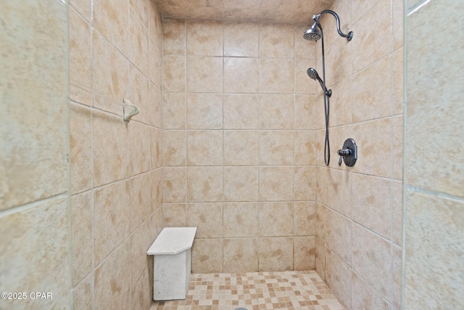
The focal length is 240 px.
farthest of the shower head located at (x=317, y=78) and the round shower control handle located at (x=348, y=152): shower head
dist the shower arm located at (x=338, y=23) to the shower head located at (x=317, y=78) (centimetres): 35
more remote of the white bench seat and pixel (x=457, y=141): white bench seat
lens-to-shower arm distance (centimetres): 153
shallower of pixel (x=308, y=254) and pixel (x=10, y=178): pixel (x=10, y=178)
